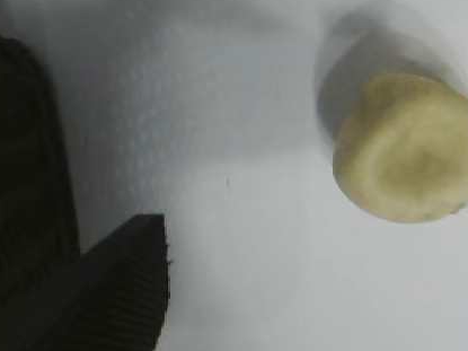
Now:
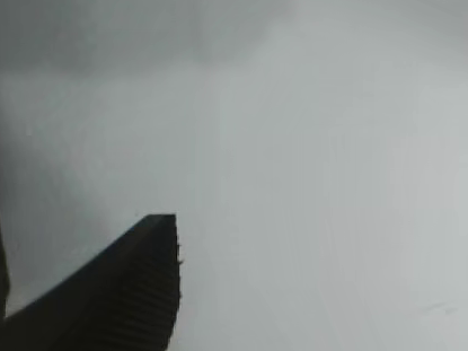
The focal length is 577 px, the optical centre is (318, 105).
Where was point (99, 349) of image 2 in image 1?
on the gripper
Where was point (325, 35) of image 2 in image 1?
out of view
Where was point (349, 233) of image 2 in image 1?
out of view
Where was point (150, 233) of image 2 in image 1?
on the gripper
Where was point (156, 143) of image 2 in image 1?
[243, 100]
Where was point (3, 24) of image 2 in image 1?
out of view
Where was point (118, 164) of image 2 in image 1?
[202, 124]
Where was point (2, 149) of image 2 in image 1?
[81, 107]
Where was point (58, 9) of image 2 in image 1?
out of view
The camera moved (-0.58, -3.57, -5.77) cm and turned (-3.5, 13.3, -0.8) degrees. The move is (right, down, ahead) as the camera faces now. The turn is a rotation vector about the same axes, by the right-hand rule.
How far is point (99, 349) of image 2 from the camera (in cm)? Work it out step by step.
In image 1: it moves with the camera, so can't triangulate
Depth by eye ~ 8.4 cm
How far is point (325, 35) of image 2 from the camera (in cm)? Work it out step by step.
In image 1: out of view, so can't triangulate
Depth by eye ~ 28.2 cm
